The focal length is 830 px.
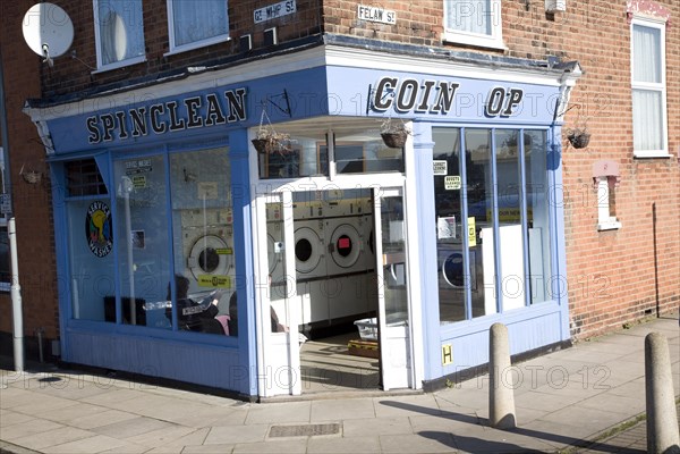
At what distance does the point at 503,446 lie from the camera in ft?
23.5

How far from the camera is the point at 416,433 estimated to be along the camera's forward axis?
7.71 meters

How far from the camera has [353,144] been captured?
917cm

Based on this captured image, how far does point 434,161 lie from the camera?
954cm

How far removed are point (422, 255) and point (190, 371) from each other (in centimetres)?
312

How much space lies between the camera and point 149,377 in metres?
10.5

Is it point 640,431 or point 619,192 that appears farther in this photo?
point 619,192

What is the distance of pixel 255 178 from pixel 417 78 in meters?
2.04

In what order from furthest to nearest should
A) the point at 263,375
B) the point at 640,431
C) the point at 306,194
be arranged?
the point at 306,194 > the point at 263,375 > the point at 640,431

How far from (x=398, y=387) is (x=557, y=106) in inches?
172

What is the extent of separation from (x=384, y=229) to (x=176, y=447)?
3231 millimetres

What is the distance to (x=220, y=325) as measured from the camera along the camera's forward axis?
972 cm

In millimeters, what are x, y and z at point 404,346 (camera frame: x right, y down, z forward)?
(709, 1324, 9234)

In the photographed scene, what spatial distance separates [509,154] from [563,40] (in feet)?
6.45

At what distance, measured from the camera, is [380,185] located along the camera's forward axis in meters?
9.10

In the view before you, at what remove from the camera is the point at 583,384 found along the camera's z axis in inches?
368

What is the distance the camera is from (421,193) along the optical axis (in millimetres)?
9219

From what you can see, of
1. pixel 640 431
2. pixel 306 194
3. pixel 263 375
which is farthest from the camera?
pixel 306 194

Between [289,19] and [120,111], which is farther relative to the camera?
[120,111]

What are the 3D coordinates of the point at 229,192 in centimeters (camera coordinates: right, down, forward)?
(-126, -39, 952)

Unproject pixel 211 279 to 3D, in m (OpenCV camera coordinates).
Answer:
(-1.51, 0.62, 9.80)

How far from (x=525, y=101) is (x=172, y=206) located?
4.56 m

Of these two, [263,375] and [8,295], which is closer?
[263,375]
